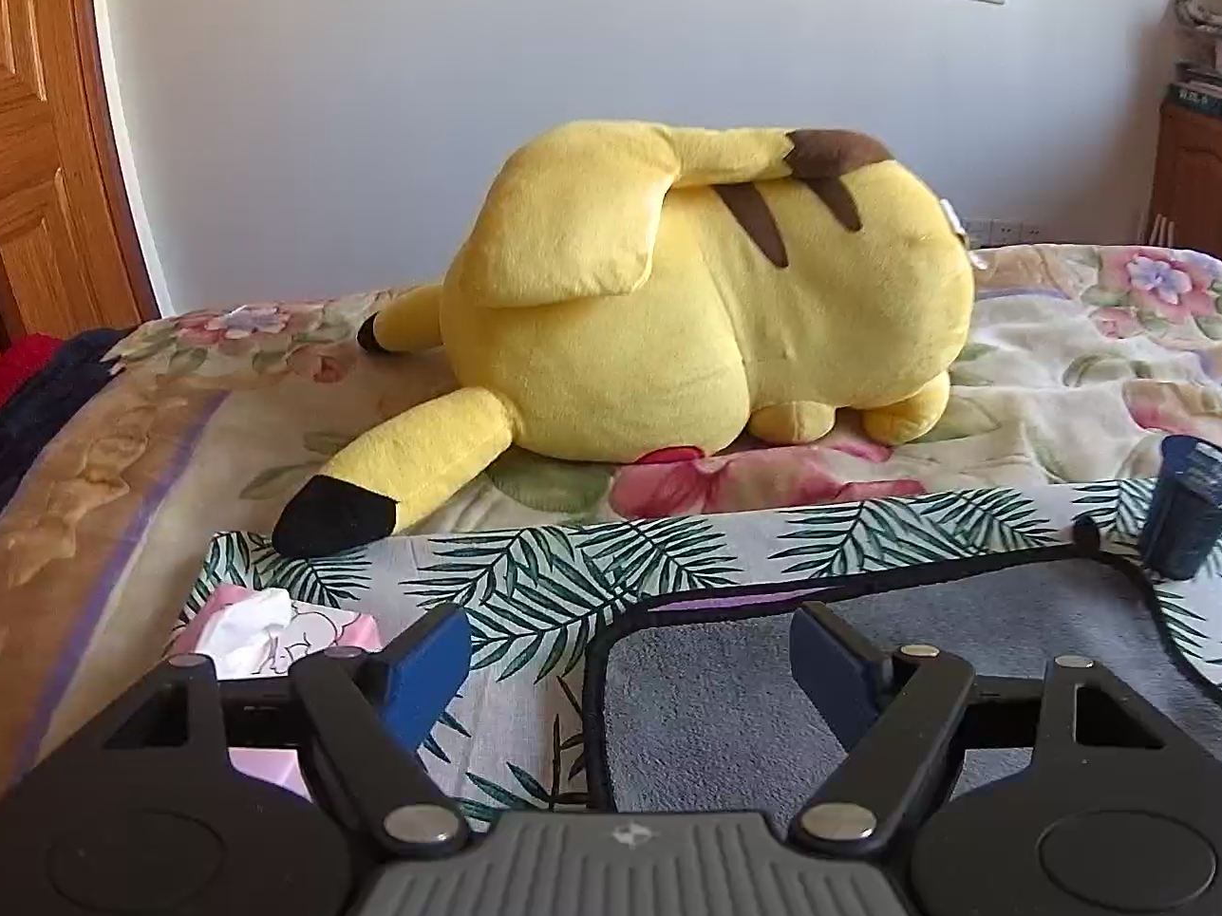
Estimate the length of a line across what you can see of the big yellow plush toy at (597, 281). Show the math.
True size ≈ 22.4 cm
Edge pixels: (567, 125), (633, 460)
Size in the image = √((633 − 567)² + (460 − 125)²) = 341 px
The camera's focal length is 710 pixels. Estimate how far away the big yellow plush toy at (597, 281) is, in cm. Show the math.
Depth = focal length × true size ÷ size in the image = 710 × 22.4 ÷ 341 = 46.6 cm
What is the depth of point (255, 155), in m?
1.29
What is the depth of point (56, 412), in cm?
48.7
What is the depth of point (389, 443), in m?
0.40
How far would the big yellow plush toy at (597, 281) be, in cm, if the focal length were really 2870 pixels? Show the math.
Depth = focal length × true size ÷ size in the image = 2870 × 22.4 ÷ 341 = 188.5 cm
